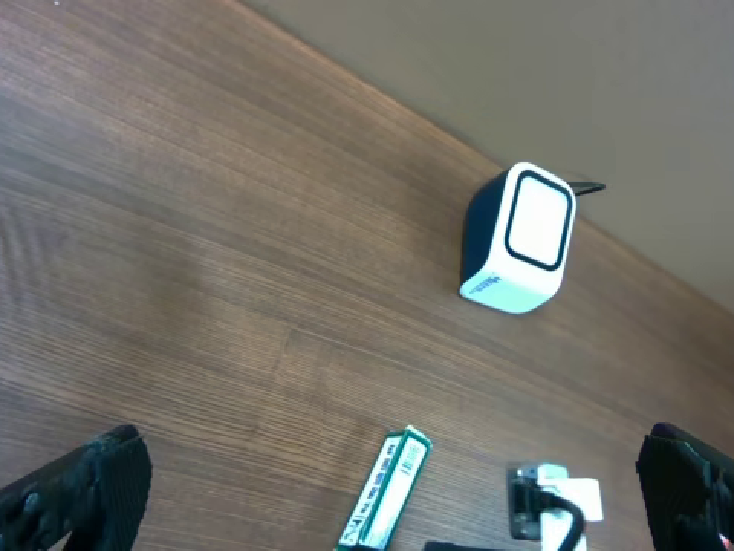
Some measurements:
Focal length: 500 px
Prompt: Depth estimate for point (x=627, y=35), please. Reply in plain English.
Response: The image puts point (x=627, y=35) at a depth of 419 mm.

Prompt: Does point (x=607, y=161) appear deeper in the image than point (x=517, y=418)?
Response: Yes

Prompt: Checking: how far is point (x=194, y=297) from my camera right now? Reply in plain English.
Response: Point (x=194, y=297) appears at a camera distance of 364 mm.

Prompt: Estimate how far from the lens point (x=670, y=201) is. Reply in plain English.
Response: Measured from the camera, point (x=670, y=201) is 566 mm away.

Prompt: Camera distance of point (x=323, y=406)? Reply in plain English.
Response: Point (x=323, y=406) is at a depth of 379 mm.

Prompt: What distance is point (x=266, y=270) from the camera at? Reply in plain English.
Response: Point (x=266, y=270) has a depth from the camera of 396 mm.

